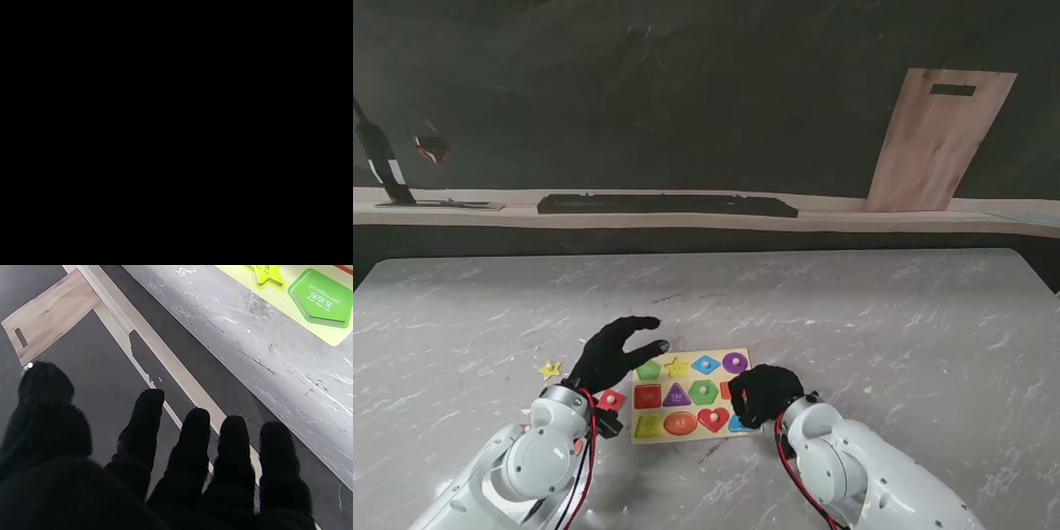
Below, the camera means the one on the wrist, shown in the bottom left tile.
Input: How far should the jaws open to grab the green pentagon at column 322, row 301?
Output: 0.046 meters
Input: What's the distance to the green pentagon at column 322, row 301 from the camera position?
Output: 0.162 meters
